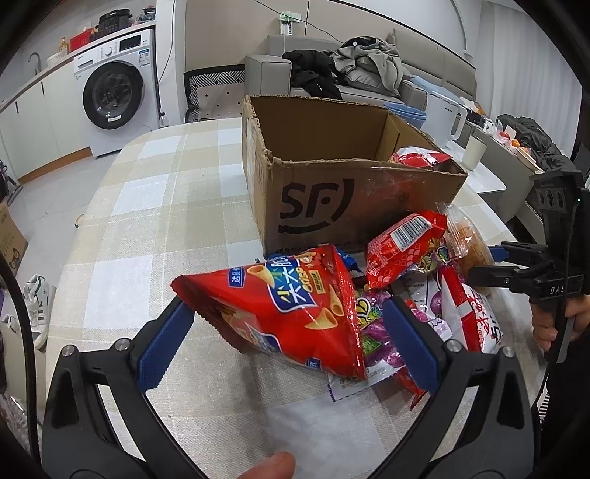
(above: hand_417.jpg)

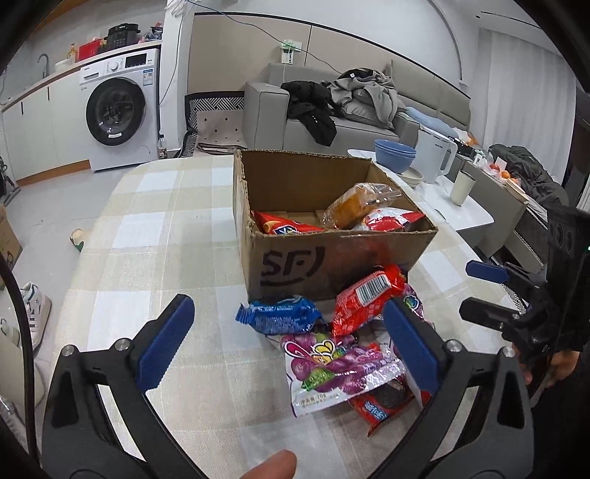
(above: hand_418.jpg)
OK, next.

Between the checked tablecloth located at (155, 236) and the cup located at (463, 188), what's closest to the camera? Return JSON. {"answer": "checked tablecloth"}
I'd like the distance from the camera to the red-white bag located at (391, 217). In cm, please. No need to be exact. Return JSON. {"answer_cm": 24}
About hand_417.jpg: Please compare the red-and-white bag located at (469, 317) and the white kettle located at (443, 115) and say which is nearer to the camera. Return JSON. {"answer": "red-and-white bag"}
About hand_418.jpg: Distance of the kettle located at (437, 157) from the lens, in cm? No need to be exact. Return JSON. {"answer_cm": 92}
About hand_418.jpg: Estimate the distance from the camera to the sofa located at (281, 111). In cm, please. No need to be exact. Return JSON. {"answer_cm": 152}
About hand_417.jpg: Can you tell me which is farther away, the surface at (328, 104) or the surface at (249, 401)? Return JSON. {"answer": "surface at (328, 104)"}
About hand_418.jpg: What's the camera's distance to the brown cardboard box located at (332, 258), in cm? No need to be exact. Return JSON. {"answer_cm": 21}
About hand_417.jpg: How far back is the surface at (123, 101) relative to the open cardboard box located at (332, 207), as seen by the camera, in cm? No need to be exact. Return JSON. {"answer_cm": 100}
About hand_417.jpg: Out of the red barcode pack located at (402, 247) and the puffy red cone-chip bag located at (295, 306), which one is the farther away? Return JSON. {"answer": "red barcode pack"}
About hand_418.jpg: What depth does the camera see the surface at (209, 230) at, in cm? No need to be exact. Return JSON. {"answer_cm": 35}
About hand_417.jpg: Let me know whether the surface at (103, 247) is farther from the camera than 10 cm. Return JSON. {"answer": true}
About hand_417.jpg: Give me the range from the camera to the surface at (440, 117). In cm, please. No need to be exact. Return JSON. {"answer_cm": 81}
